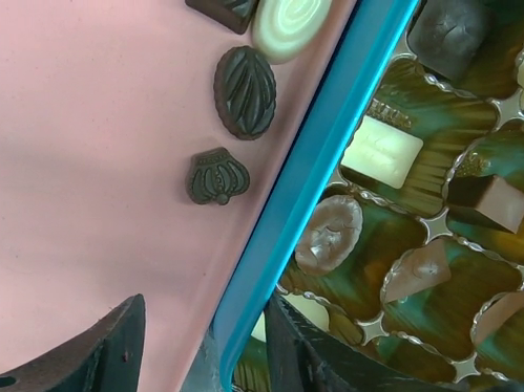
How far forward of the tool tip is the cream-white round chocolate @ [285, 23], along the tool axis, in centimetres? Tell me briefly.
8.3 centimeters along the approach axis.
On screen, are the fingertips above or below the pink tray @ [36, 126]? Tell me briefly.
The fingertips appear below the pink tray @ [36, 126] in the 2D image.
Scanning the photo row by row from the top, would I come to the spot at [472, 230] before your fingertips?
Yes.
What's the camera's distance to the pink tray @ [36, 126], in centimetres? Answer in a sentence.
It's 16.9 centimeters away.
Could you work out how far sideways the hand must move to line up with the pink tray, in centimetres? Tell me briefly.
6.9 centimeters to the left, more or less.
